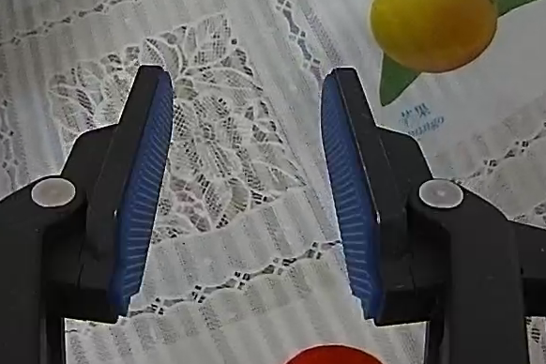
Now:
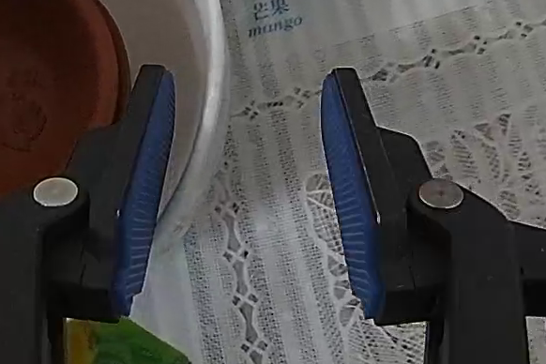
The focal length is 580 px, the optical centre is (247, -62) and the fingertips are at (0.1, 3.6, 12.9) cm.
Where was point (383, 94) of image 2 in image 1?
[99, 20]
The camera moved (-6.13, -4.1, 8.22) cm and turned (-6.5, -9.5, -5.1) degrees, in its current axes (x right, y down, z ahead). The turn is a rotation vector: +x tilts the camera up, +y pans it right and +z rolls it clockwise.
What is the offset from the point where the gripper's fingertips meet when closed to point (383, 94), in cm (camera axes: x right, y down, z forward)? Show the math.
Match in image 1: (99, 20)
Lens distortion: small
Without the rotation = (99, 20) rotated by (6.5, 9.5, 5.1) degrees = (195, -57)
Parallax in x = 195 - 383 = -188 px
Pixels from centre = 195 - 247 = -52 px
Depth = (focal length × move right - pixels from centre × move ahead) / parallax = (580 × (-6.13) - (-52) × 8.22) / (-188) = (-3555.4 - (-427.44)) / (-188) = -3127.96 / (-188) = 16.6 cm
Right of the camera ≈ 4.1 cm
Down from the camera ≈ 4.7 cm
From the fingertips = (right, down, depth) - fingertips = (4.1, 4.7, 16.6) - (0.1, 3.6, 12.9) = (4.0, 1.1, 3.7) cm
Between the fingers? no
